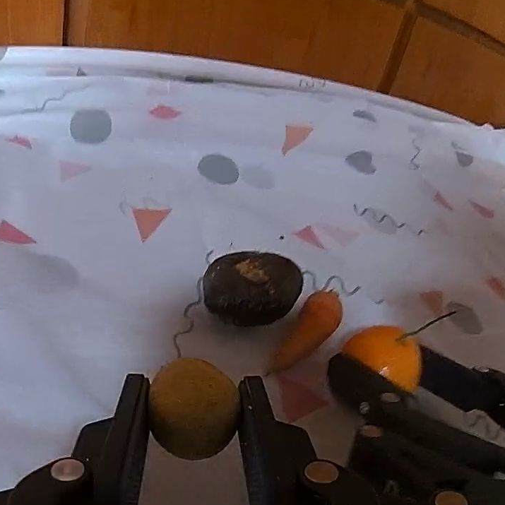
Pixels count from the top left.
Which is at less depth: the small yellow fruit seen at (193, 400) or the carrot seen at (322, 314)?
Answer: the small yellow fruit
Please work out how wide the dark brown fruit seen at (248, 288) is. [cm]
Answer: approx. 4.6 cm
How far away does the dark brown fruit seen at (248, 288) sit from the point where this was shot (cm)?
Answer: approx. 19.2 cm
